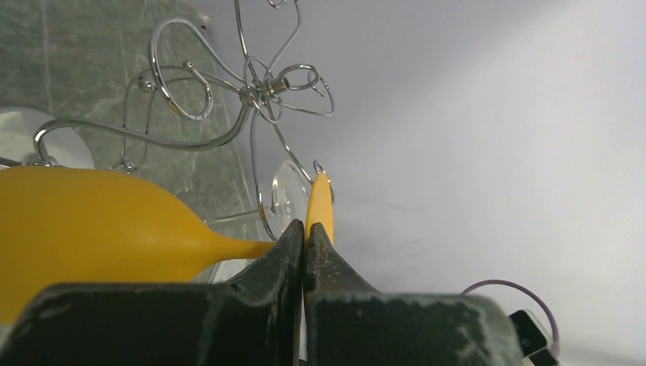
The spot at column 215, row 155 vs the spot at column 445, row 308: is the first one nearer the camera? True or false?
False
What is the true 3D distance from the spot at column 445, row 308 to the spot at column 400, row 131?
71.9 cm
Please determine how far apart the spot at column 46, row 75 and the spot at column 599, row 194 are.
93.4 cm
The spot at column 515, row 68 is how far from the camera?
63.6 cm
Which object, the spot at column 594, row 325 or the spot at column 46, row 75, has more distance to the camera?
The spot at column 594, row 325
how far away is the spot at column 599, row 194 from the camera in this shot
63.6 cm
